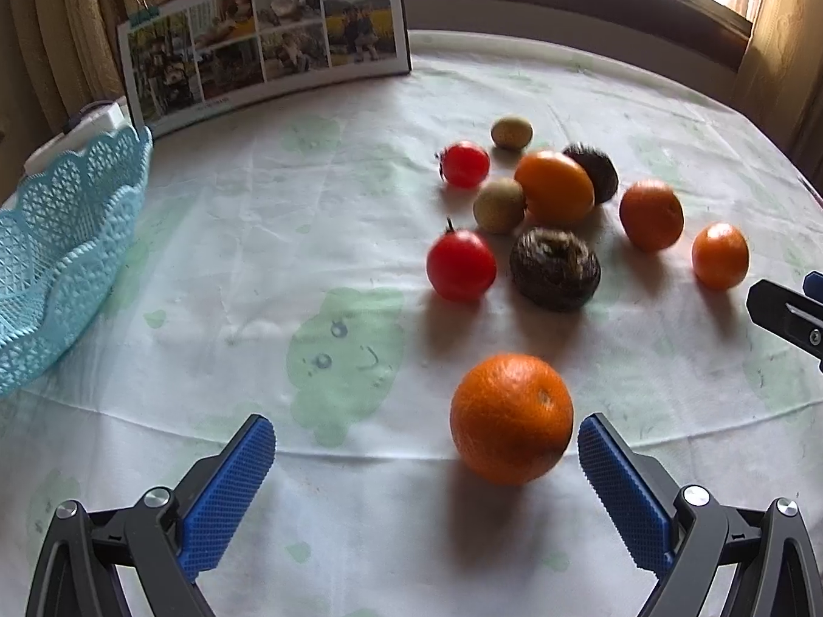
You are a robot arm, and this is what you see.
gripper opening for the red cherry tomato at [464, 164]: 3 cm.
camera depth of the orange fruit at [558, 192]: 17 cm.
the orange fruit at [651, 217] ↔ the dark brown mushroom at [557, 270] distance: 7 cm.
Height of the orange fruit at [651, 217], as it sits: 3 cm.
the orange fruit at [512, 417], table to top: 3 cm.
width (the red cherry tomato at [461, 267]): 3 cm.
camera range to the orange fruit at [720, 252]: 15 cm.
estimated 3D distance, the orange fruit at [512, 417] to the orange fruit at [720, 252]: 16 cm.
